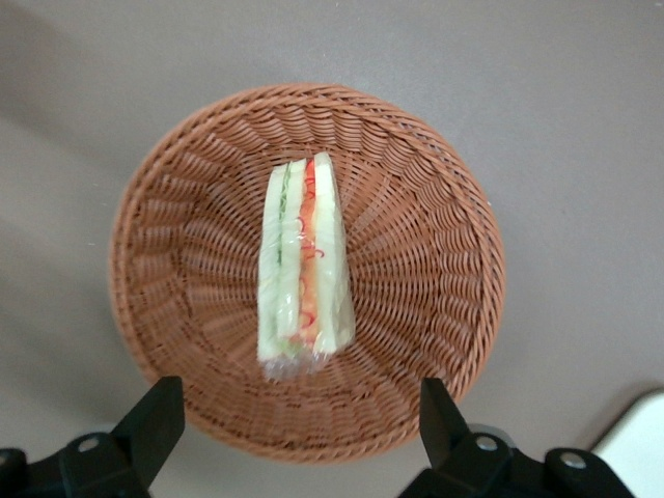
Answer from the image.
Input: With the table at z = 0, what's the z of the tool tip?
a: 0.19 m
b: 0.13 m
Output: a: 0.19 m
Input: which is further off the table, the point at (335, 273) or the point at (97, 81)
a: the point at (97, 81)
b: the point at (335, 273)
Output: b: the point at (335, 273)
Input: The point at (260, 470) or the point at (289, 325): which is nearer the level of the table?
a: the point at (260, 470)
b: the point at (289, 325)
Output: a: the point at (260, 470)
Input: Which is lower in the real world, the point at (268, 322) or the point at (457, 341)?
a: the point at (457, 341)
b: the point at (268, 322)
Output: a: the point at (457, 341)
